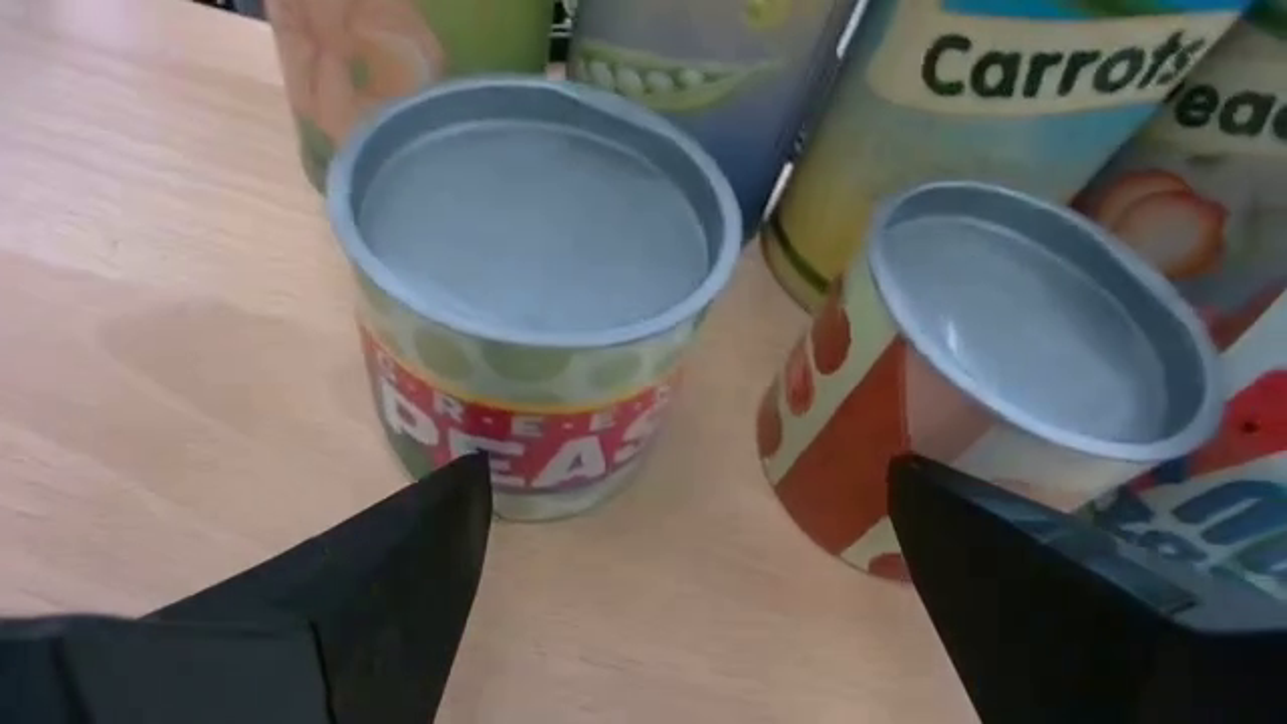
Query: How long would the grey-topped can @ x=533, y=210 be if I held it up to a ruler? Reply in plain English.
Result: Estimated 8.0 centimetres.
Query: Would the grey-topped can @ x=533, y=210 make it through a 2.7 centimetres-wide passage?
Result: no
